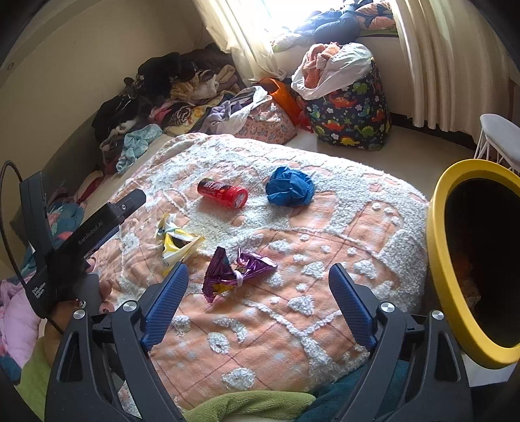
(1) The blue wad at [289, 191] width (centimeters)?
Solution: Approx. 6.3 cm.
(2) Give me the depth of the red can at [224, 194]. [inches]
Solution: Approx. 11.1 in.
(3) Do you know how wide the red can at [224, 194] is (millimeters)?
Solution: Approx. 29 mm.
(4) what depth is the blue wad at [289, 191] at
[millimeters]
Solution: Approx. 246 mm.
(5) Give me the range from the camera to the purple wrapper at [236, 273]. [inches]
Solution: Approx. 7.5 in.
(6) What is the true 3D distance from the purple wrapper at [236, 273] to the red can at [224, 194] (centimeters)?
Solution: Approx. 12.8 cm.
